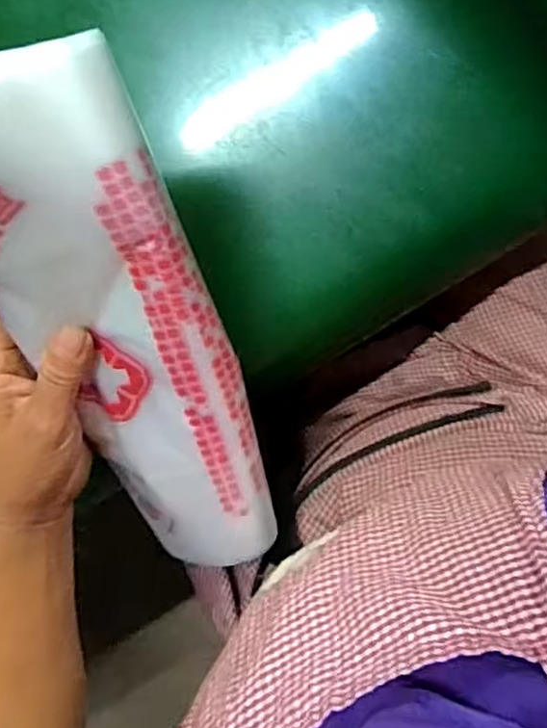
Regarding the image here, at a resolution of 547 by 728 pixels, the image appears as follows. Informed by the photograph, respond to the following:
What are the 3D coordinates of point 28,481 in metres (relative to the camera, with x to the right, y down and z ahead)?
(-0.117, 0.052, 0.328)

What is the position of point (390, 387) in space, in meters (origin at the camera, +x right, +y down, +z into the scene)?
(0.102, 0.015, 0.524)

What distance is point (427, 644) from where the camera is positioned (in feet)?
0.759

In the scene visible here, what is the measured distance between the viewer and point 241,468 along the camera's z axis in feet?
1.196

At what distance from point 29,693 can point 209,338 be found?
0.687 feet

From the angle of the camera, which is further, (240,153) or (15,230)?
(240,153)

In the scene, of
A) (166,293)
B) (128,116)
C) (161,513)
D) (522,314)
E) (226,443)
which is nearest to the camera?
(128,116)

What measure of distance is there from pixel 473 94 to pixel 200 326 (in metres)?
0.230

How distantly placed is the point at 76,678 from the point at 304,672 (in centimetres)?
18.6

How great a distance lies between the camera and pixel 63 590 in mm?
379

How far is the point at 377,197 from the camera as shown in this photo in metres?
0.381

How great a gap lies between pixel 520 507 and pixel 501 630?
0.055 meters

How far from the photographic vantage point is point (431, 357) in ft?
1.645

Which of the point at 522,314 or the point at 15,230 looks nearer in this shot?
the point at 15,230

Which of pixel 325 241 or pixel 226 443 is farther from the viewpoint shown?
pixel 325 241

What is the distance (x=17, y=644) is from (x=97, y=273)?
203mm

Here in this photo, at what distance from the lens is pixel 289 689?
0.850ft

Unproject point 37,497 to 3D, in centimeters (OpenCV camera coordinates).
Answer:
(-11.5, 6.1, 33.5)

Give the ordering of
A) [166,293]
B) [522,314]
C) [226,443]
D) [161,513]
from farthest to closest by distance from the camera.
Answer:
1. [522,314]
2. [161,513]
3. [226,443]
4. [166,293]

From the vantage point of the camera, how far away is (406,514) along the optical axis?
0.311 m

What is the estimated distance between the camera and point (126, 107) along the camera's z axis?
0.864 feet

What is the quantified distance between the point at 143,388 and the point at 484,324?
28.0 centimetres

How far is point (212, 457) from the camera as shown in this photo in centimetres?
35.3
